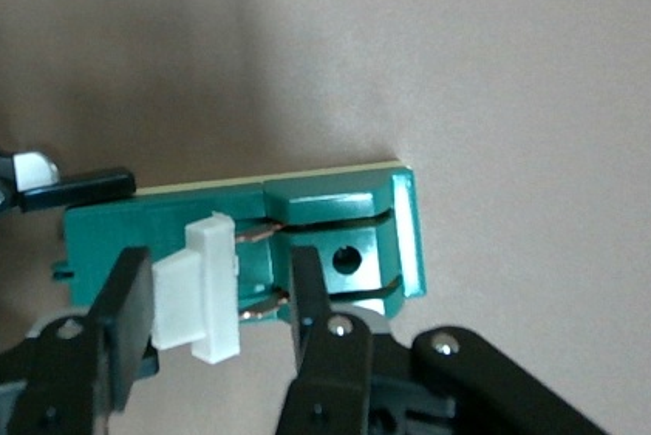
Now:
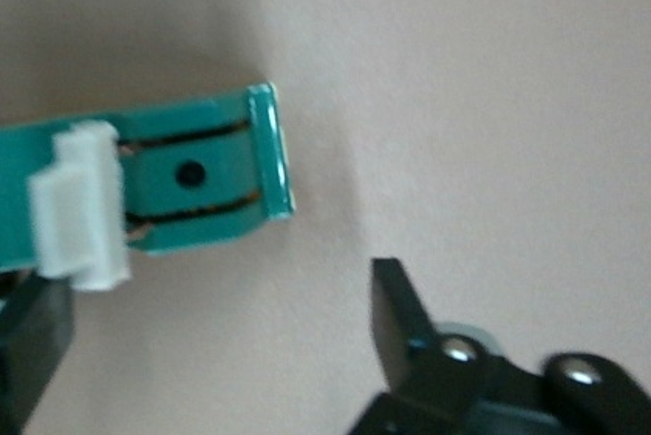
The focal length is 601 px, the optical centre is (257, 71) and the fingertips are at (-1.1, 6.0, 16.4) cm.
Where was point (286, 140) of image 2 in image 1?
[421, 221]
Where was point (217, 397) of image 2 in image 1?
out of view
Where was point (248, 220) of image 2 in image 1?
[395, 306]
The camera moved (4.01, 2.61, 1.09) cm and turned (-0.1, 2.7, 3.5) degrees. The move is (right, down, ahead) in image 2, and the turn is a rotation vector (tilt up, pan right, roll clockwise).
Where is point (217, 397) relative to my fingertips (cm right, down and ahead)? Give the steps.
Match in image 1: out of view, so can't triangulate
Depth by eye ≈ 21.3 cm
Right of the camera = (x - centre x) × depth / focal length = (217 - 257) × 21.3 / 601 = -1.4 cm
Down from the camera = (y - centre y) × depth / focal length = (397 - 71) × 21.3 / 601 = 11.6 cm
From the fingertips = (right, down, depth) - fingertips = (-1.4, 11.6, 21.3) - (-1.1, 6.0, 16.4) = (-0.3, 5.6, 4.9) cm
Would the fingertips close on that exact spot? no
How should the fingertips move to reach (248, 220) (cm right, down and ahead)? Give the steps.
Match in image 1: (395, 306)
Lens distortion: small
Corrected for the turn = (395, 306) rotated by (0.1, -2.7, -3.5) degrees = (379, 295)
Parallax in x = 379 - 248 = 131 px
Pixels from centre = 379 - 257 = 122 px
Depth = (focal length × move right - pixels from centre × move ahead) / parallax = (601 × 4.01 - 122 × 1.09) / 131 = (2410.01 - 132.98) / 131 = 2277.03 / 131 = 17.4 cm
Right of the camera = (x - centre x) × depth / focal length = (248 - 257) × 17.4 / 601 = -0.3 cm
Down from the camera = (y - centre y) × depth / focal length = (220 - 71) × 17.4 / 601 = 4.3 cm
From the fingertips = (right, down, depth) - fingertips = (-0.3, 4.3, 17.4) - (-1.1, 6.0, 16.4) = (0.8, -1.7, 1.0) cm
Would the fingertips close on that exact spot? maybe
